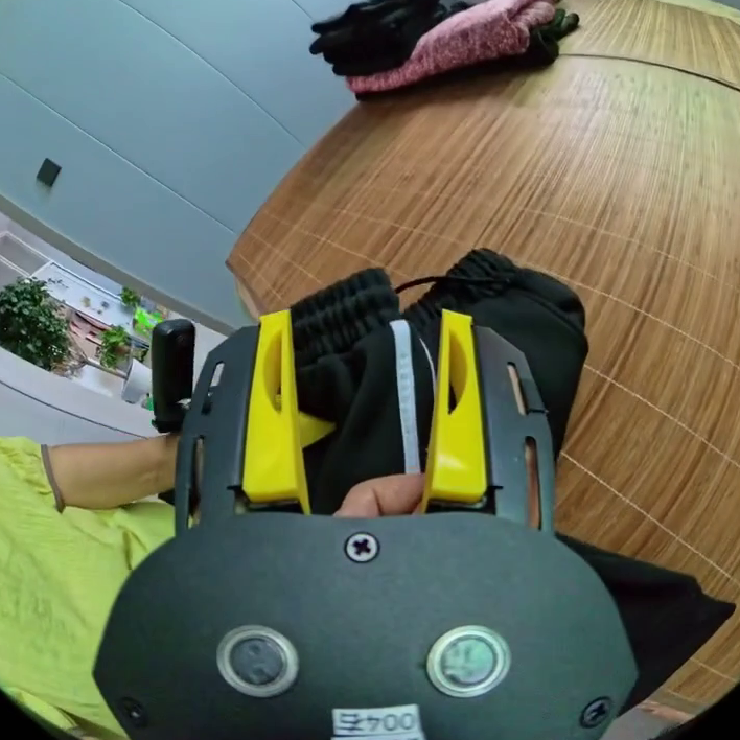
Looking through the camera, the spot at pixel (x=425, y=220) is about 36.8 centimeters away.
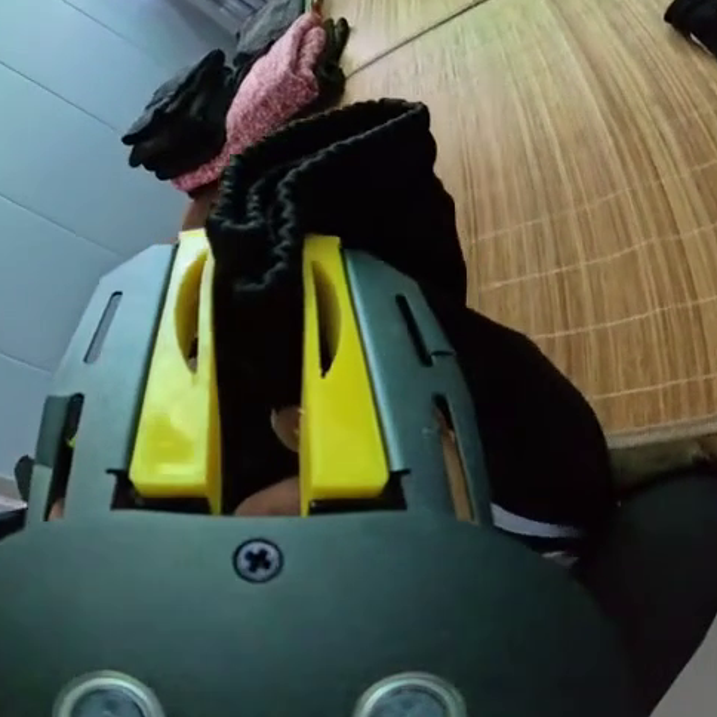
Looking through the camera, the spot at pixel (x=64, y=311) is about 161.5 centimeters away.
